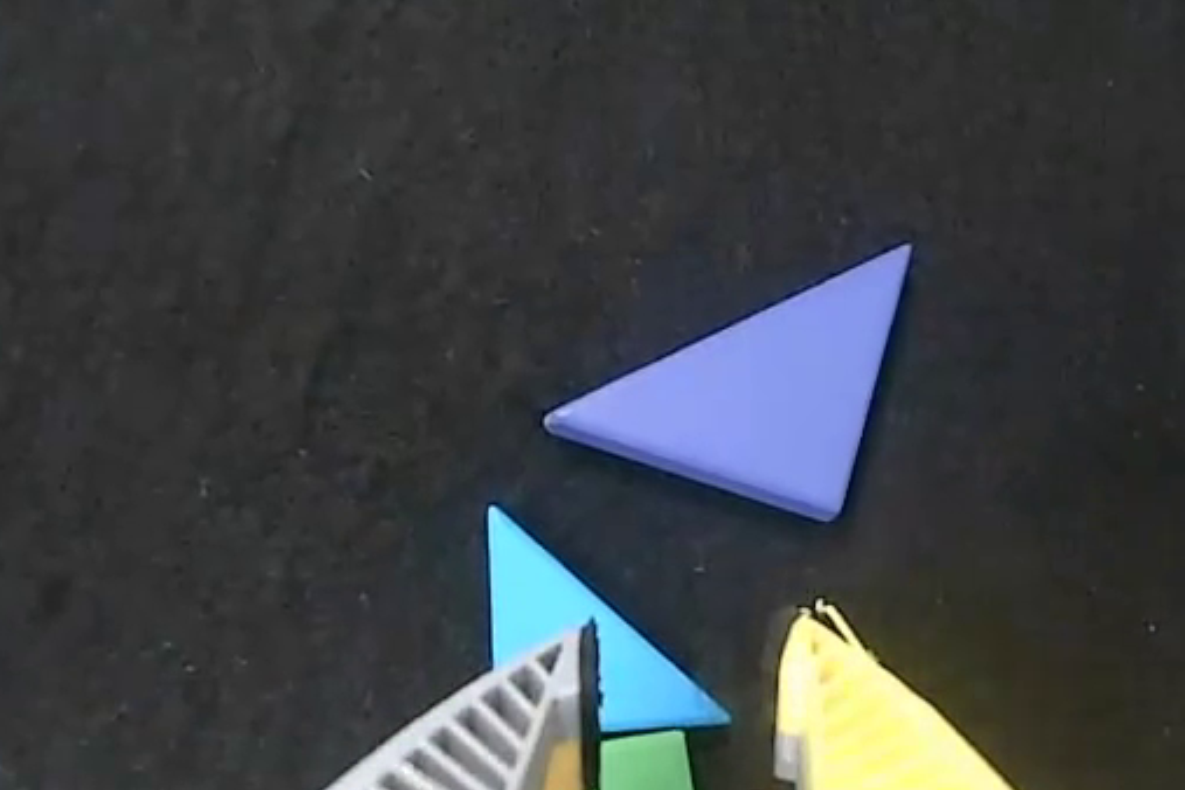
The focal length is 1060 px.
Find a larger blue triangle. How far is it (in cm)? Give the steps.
Position in the image: (751, 412)
Opposite edges: (724, 330), (814, 518)
Size in the image = √((814 - 724)² + (518 - 330)²) = 208 px
Actual size ≈ 3.3 cm
Distance from the camera = focal length · actual size / size in the image = 1060 · 3.3 / 208 = 16.8 cm
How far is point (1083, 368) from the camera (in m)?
0.179
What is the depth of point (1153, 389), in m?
0.179
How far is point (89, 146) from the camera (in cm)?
17.3
